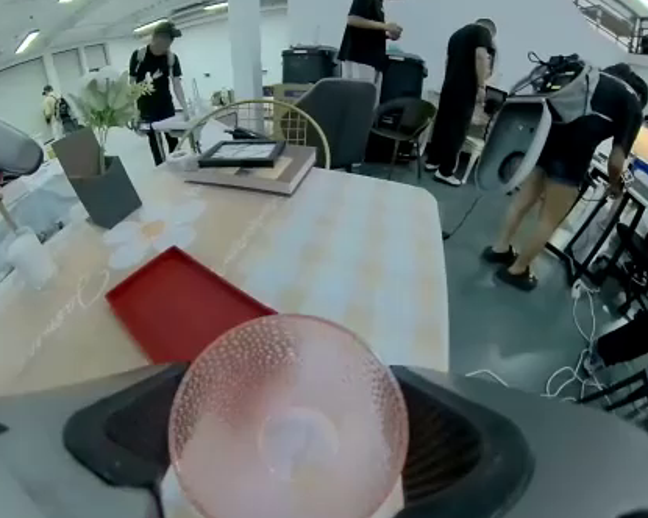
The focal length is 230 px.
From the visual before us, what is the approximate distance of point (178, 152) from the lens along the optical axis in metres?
0.47

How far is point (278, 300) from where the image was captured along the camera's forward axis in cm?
23.6

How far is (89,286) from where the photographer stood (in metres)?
0.21

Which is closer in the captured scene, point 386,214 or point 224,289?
point 224,289

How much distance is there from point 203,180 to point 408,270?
38.5cm

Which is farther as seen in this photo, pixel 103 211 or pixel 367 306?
pixel 103 211

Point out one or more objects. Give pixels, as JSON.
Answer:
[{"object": "cup", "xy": [288, 428]}]

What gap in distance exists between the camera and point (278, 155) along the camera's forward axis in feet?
1.35

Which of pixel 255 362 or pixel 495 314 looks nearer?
pixel 255 362

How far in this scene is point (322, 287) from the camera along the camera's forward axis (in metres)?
0.25

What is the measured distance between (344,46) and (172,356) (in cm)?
216.6

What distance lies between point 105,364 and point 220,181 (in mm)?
340

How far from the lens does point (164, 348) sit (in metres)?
0.18

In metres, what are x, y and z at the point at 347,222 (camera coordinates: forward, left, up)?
(0.340, -0.034, 0.053)

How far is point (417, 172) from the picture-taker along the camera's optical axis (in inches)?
85.29

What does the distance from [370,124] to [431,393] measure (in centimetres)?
110.0

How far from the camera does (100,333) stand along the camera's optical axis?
177 mm

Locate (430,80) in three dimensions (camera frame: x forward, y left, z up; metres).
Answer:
(2.173, -1.253, 1.966)
